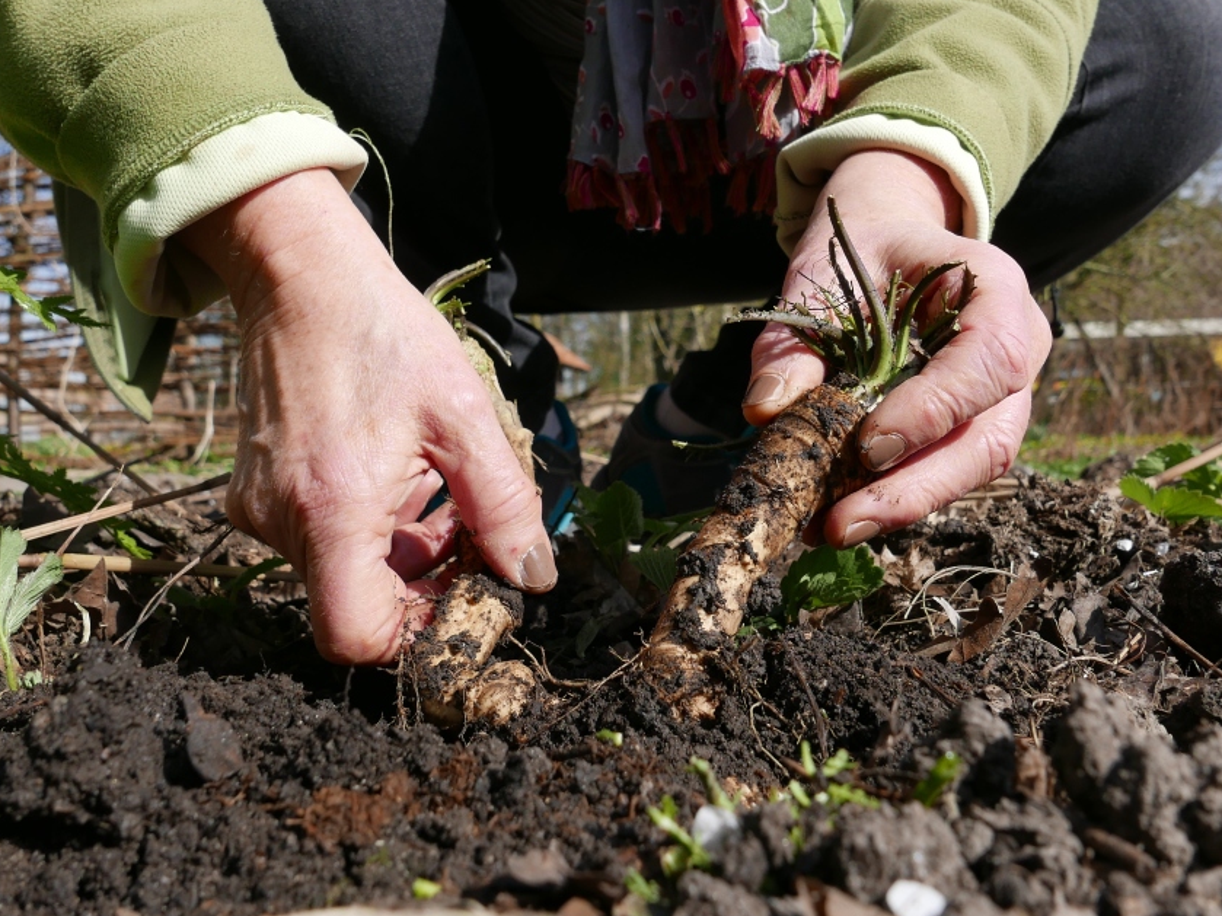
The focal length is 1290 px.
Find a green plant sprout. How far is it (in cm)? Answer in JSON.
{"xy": [871, 319], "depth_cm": 48.0}
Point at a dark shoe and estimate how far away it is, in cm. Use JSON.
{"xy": [670, 460], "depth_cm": 80.2}
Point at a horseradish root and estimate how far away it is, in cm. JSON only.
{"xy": [793, 463], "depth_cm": 46.3}
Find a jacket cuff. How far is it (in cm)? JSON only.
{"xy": [210, 192], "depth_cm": 45.0}
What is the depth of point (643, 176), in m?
0.66
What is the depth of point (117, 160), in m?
0.47
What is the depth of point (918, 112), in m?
0.54
